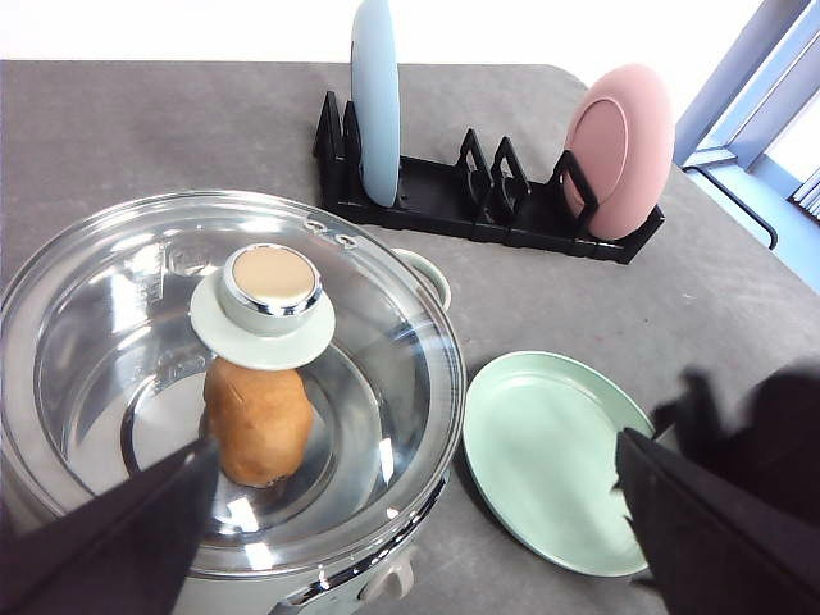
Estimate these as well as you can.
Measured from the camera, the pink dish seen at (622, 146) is 64.4 centimeters away.
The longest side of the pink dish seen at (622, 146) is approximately 17.3 centimeters.
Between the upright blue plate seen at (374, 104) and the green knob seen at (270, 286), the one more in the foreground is the green knob.
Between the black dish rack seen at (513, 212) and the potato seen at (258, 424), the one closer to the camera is the potato.
